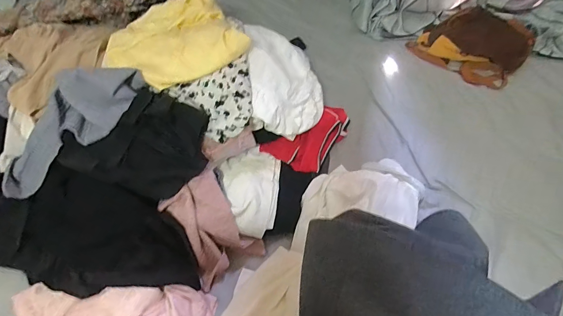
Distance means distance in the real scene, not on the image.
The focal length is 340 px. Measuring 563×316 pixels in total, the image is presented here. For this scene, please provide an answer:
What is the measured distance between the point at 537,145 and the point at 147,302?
104.6 centimetres

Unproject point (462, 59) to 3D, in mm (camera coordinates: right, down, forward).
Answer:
(554, -303, 1050)

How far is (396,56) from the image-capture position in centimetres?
107.3

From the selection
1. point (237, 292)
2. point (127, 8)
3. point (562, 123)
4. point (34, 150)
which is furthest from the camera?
point (562, 123)

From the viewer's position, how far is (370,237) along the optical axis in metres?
0.427

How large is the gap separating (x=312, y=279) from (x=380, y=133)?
2.036ft

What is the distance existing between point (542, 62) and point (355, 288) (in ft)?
3.400

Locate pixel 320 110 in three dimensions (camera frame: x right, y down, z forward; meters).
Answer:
(0.102, -0.123, 0.891)

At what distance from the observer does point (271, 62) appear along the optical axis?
0.794 m

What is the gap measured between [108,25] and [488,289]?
0.941 m

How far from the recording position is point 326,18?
1148 millimetres

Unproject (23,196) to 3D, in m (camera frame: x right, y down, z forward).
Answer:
(-0.508, 0.075, 0.673)

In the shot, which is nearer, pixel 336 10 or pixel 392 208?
pixel 392 208

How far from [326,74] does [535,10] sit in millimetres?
678

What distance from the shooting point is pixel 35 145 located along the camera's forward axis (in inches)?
26.20

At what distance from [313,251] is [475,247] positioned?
26.1 centimetres

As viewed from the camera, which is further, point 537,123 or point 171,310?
point 537,123

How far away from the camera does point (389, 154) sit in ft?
3.060

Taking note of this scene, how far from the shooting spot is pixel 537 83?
3.303 feet

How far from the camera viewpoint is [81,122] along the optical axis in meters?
0.664

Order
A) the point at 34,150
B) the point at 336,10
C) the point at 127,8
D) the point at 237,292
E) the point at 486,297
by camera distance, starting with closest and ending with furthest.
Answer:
the point at 486,297
the point at 34,150
the point at 237,292
the point at 127,8
the point at 336,10

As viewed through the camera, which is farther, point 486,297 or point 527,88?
point 527,88

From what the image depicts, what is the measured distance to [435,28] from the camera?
1101 millimetres
